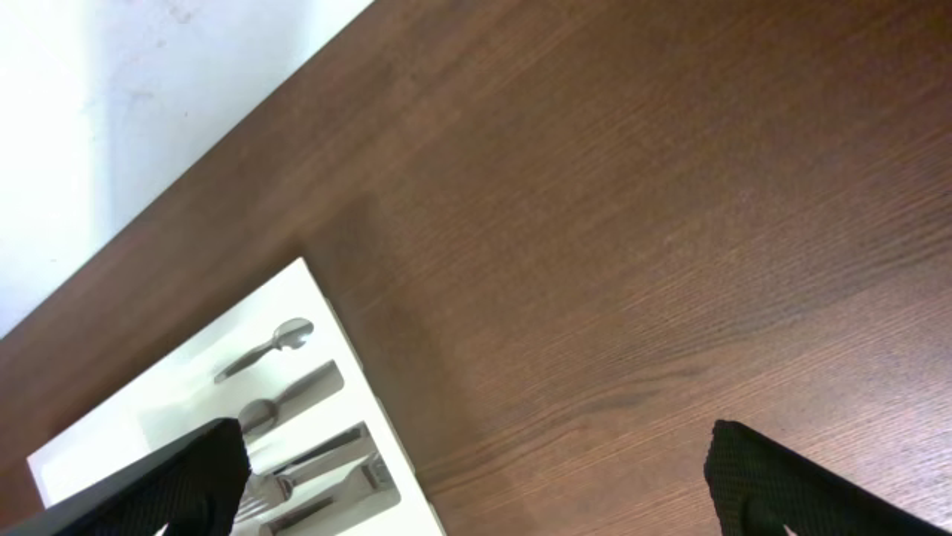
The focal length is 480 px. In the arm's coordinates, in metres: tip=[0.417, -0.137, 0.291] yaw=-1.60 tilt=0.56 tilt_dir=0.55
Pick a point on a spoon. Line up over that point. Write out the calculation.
Spoon: pixel (292, 334)
Spot straight below the gripper: (596, 323)
Offset right in the image ≈ -0.283 m
Offset up in the image ≈ -0.020 m
Image right, in the arm's axes = (cos(yaw), sin(yaw)) = (cos(-1.60), sin(-1.60)) = (-0.029, -1.000)
Image up, in the arm's axes = (-sin(yaw), cos(yaw)) = (1.000, -0.029)
Move = offset right · image right + offset up · image up = -0.283 · (-0.029, -1.000) + (-0.020) · (1.000, -0.029) = (-0.012, 0.284) m
New position = tip + move = (0.417, -0.137) + (-0.012, 0.284) = (0.405, 0.147) m
Length of the move = √((-0.012)² + 0.284²) = 0.284 m
Already lined up (within 0.02 m)? 0.284 ≥ 0.02, so no
